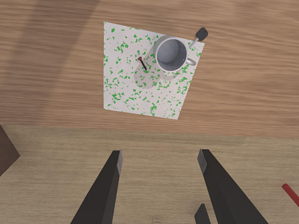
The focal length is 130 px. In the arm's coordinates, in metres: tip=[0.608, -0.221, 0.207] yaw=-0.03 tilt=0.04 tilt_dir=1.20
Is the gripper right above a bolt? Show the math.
Bolt: at (142, 62)
Where the gripper would land: (151, 71)
Error right in the picture ~ -0.025 m
Error up in the picture ~ 0.025 m
Picture right, in the arm's axes = (cos(yaw), sin(yaw)) = (cos(-0.03), sin(-0.03)) = (1.000, -0.030)
Picture up, in the arm's axes = (-sin(yaw), cos(yaw)) = (0.030, 1.000)
Move = error right * picture right + error up * picture up = -0.025 * (1.000, -0.030) + 0.025 * (0.030, 1.000) = (-0.024, 0.026) m
New position = tip + move = (0.608, -0.221) + (-0.024, 0.026) = (0.584, -0.195) m
Distance to move = sqrt((-0.024)**2 + 0.026**2) = 0.035 m
Lined up (within 0.02 m)? 0.035 >= 0.02, so no
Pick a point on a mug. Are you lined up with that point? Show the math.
Mug: at (171, 53)
Where the gripper would land: (151, 71)
Error right in the picture ~ 0.056 m
Error up in the picture ~ 0.046 m
Picture right, in the arm's axes = (cos(yaw), sin(yaw)) = (cos(-0.03), sin(-0.03)) = (1.000, -0.030)
Picture up, in the arm's axes = (-sin(yaw), cos(yaw)) = (0.030, 1.000)
Move = error right * picture right + error up * picture up = 0.056 * (1.000, -0.030) + 0.046 * (0.030, 1.000) = (0.057, 0.044) m
New position = tip + move = (0.608, -0.221) + (0.057, 0.044) = (0.665, -0.177) m
Distance to move = sqrt(0.057**2 + 0.044**2) = 0.072 m
Lined up (within 0.02 m)? 0.072 >= 0.02, so no
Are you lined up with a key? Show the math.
Key: at (200, 36)
Where the gripper would land: (151, 71)
Error right in the picture ~ 0.127 m
Error up in the picture ~ 0.088 m
Picture right, in the arm's axes = (cos(yaw), sin(yaw)) = (cos(-0.03), sin(-0.03)) = (1.000, -0.030)
Picture up, in the arm's axes = (-sin(yaw), cos(yaw)) = (0.030, 1.000)
Move = error right * picture right + error up * picture up = 0.127 * (1.000, -0.030) + 0.088 * (0.030, 1.000) = (0.130, 0.084) m
New position = tip + move = (0.608, -0.221) + (0.130, 0.084) = (0.738, -0.137) m
Distance to move = sqrt(0.130**2 + 0.084**2) = 0.155 m
Lined up (within 0.02 m)? 0.155 >= 0.02, so no
